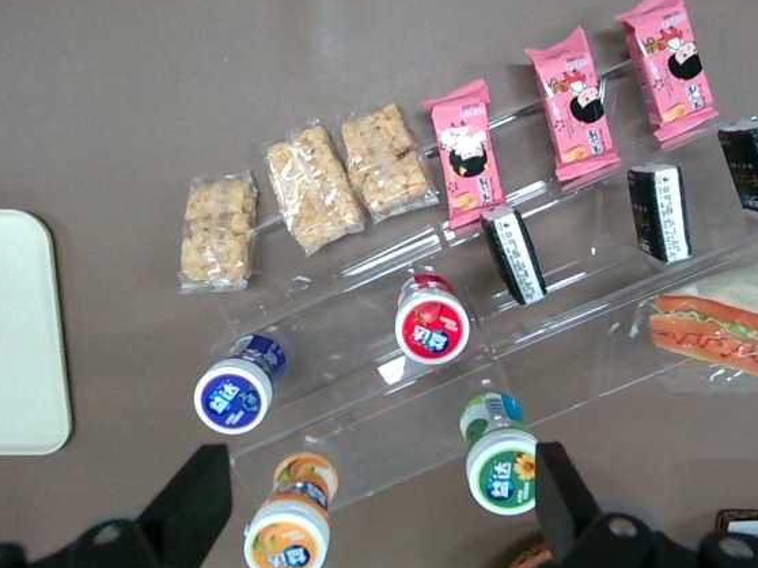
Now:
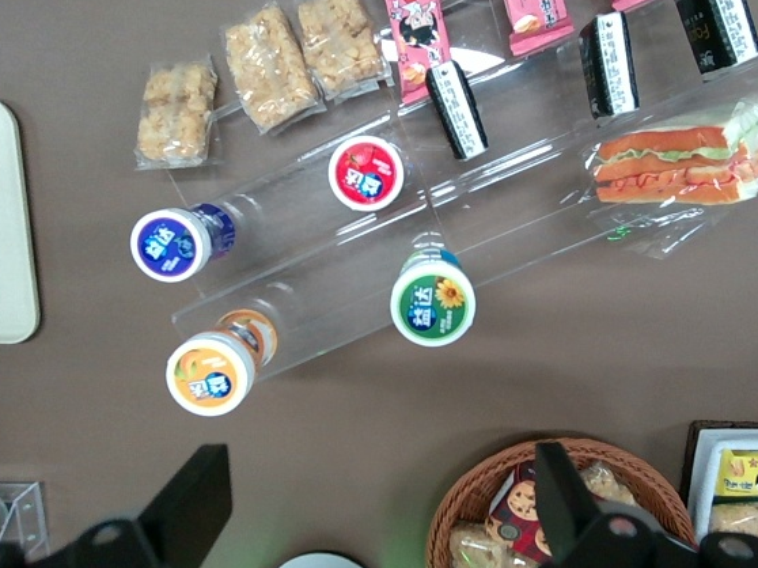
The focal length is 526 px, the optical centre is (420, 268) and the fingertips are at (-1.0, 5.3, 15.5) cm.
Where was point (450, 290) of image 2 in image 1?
[528, 464]
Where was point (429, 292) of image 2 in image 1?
[508, 466]
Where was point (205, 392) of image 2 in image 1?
[284, 563]
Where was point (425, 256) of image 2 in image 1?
[498, 421]
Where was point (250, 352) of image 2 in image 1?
[324, 515]
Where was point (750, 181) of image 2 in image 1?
out of view
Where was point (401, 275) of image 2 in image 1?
[480, 447]
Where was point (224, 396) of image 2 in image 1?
[302, 566]
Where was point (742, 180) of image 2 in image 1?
out of view
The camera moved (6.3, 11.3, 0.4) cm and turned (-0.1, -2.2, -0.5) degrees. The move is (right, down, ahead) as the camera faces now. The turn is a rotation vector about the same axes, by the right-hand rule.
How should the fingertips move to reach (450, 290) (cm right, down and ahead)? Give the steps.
Same point in image 1: (528, 464)
Lens distortion: small
With the camera's turn undone = (528, 464) rotated by (0.1, 2.2, 0.5) degrees = (547, 466)
Parallax in y = 466 - 290 = 176 px
Pixels from centre = 466 - 268 = 198 px
Depth = (focal length · move down - pixels from centre · move ahead) / parallax = (526 · 11.3 - 198 · 0.4) / 176 = (5943.8 - 79.2) / 176 = 5864.6 / 176 = 33.3 cm
Right of the camera = (x - centre x) · depth / focal length = (450 - 420) · 33.3 / 526 = 1.9 cm
Down from the camera = (y - centre y) · depth / focal length = (290 - 268) · 33.3 / 526 = 1.4 cm
From the fingertips = (right, down, depth) - fingertips = (1.9, 1.4, 33.3) - (-1.0, 5.3, 15.5) = (2.9, -3.9, 17.8) cm
Would closing now pinch that exact spot? no
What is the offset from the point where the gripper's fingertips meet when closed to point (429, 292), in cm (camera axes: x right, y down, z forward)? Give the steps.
Same point in image 1: (508, 466)
Lens distortion: small
With the camera's turn undone = (508, 466) rotated by (0.1, 2.2, 0.5) degrees = (527, 467)
Parallax in y = 467 - 292 = 175 px
Pixels from centre = 467 - 268 = 199 px
Depth = (focal length · move down - pixels from centre · move ahead) / parallax = (526 · 11.3 - 199 · 0.4) / 175 = (5943.8 - 79.6) / 175 = 5864.2 / 175 = 33.5 cm
Right of the camera = (x - centre x) · depth / focal length = (429 - 420) · 33.5 / 526 = 0.6 cm
Down from the camera = (y - centre y) · depth / focal length = (292 - 268) · 33.5 / 526 = 1.5 cm
From the fingertips = (right, down, depth) - fingertips = (0.6, 1.5, 33.5) - (-1.0, 5.3, 15.5) = (1.6, -3.8, 18.0) cm
Would closing now pinch that exact spot? no
